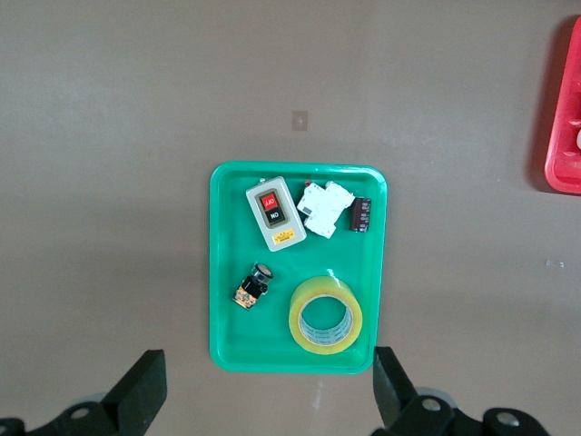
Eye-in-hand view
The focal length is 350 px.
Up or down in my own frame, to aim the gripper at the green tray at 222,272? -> down
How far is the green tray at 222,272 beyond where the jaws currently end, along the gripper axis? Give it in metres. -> 0.379
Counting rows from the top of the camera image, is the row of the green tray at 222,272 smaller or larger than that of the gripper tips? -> smaller
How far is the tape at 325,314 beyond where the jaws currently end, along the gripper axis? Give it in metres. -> 0.403
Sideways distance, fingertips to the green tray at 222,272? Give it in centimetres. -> left 10.0
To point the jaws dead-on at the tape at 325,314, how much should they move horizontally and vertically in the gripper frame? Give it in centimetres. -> right 6.2, then down 12.6
